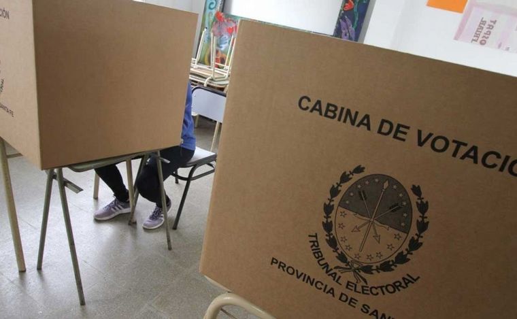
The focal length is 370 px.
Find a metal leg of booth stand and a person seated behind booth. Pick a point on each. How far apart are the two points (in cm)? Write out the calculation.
Metal leg of booth stand: pixel (69, 234), depth ≈ 150.6 cm
Person seated behind booth: pixel (150, 175), depth ≈ 205.0 cm
Offset across the image ≈ 27.5 cm
Depth offset = 205.0 − 150.6 = 54.4 cm
Distance = √(offset across the image² + depth offset²) = √(27.5² + 54.4²) = 61.0 cm
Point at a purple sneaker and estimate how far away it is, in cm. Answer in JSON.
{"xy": [112, 210], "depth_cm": 219.5}
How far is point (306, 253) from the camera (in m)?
0.843
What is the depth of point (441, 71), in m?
0.704
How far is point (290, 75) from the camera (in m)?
0.789
